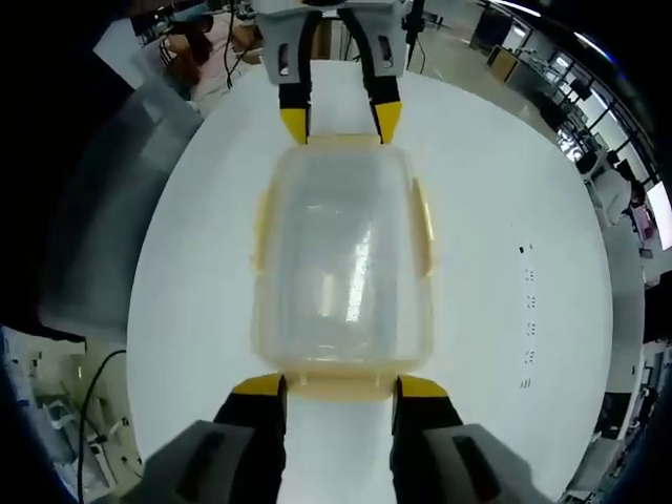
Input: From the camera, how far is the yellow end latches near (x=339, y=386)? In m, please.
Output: 0.106 metres
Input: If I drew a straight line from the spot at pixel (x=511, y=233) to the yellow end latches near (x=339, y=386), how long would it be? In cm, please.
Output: 34.3 centimetres
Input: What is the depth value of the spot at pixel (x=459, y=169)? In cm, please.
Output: 29.2 centimetres
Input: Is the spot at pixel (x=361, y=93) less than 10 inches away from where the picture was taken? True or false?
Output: False
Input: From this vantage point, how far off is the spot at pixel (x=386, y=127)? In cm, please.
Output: 14.6 centimetres
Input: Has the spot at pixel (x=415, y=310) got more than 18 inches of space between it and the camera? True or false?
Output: False
